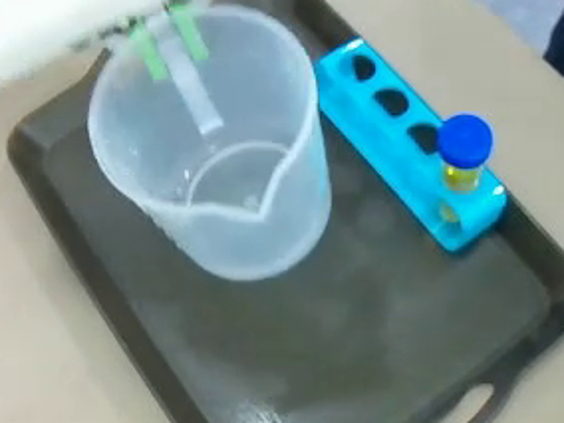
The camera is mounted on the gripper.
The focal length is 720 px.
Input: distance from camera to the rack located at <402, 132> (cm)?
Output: Depth: 49.3 centimeters.
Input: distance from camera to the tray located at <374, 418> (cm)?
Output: 46.9 centimeters.
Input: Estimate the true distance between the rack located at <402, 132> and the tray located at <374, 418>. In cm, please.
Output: Close to 19.7 centimeters.
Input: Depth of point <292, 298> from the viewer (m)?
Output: Close to 0.508 meters.
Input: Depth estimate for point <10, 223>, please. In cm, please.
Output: About 56.2 centimeters.
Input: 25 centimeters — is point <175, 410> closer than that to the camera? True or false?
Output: False
